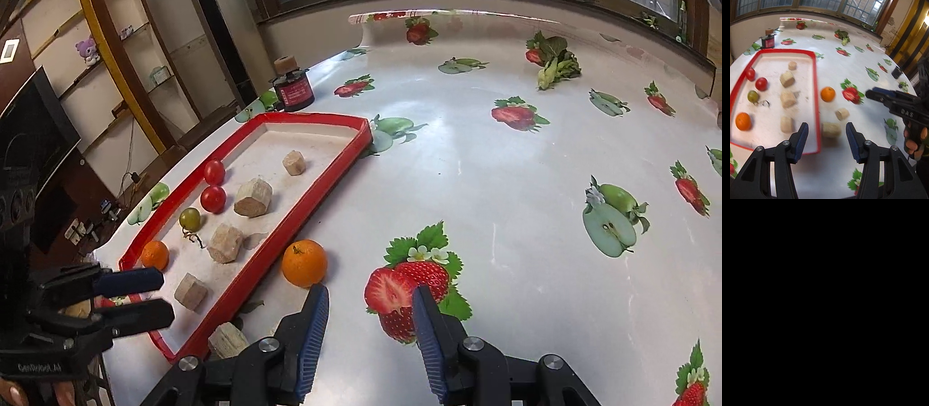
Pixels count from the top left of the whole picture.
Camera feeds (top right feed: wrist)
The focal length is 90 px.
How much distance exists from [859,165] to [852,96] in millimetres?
181

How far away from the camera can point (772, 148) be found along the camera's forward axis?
0.068m

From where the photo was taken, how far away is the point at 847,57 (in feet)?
1.289

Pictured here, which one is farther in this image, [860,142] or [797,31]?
[797,31]

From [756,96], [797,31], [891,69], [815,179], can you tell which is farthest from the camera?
[891,69]

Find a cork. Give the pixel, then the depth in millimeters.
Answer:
(769,31), 230 millimeters

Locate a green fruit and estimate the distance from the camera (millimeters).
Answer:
(753, 95), 152 millimeters

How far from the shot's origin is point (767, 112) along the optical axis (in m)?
0.164

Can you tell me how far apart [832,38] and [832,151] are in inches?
23.49

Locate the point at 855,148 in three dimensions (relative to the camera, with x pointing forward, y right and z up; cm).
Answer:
(7.5, 2.4, -4.4)

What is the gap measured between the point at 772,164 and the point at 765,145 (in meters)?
0.037

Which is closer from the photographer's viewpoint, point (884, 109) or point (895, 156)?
point (895, 156)

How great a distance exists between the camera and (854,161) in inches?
6.36

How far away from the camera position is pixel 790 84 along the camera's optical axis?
8.34 inches

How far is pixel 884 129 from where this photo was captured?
23.0 centimetres

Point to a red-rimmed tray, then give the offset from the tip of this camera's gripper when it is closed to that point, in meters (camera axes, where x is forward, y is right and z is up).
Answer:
(807, 76), offset (0.124, -0.057, 0.100)

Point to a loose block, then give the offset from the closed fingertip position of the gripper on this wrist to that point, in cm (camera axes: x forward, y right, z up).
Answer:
[831,130], offset (3.4, 0.8, -1.9)

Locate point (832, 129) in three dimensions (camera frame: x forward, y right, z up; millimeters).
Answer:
(165, 6, -54)

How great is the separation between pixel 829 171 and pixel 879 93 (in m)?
0.175

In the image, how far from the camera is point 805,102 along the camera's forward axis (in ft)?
0.678

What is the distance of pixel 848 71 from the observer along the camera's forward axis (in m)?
0.329
